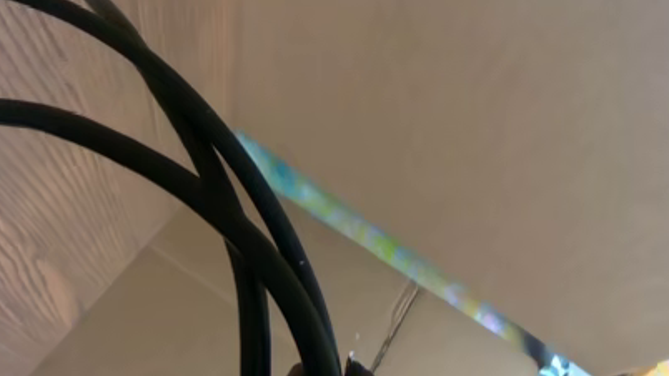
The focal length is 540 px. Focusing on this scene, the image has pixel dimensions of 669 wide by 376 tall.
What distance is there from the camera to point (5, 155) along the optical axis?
46.7 cm

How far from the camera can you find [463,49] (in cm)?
55.6

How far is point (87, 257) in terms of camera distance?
0.723 metres

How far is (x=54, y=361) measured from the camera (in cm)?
79.4

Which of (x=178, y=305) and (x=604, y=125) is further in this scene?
(x=178, y=305)

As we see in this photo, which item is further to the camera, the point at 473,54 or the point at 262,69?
the point at 262,69

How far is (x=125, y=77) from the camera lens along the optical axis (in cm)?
56.3

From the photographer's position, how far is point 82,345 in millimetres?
812

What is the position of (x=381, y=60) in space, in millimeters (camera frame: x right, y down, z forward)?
(55, -148, 633)

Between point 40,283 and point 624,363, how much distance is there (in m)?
0.830

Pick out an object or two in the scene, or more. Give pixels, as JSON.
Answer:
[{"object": "black cords", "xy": [140, 100]}]

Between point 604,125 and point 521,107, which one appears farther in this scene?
point 521,107

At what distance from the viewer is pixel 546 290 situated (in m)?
0.783

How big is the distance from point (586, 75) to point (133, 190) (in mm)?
568

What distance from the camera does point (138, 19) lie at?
52.4 cm

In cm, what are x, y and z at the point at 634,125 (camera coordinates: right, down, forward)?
(28.5, -5.9, 50.9)

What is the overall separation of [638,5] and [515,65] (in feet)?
0.412

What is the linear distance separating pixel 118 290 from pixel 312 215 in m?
0.348
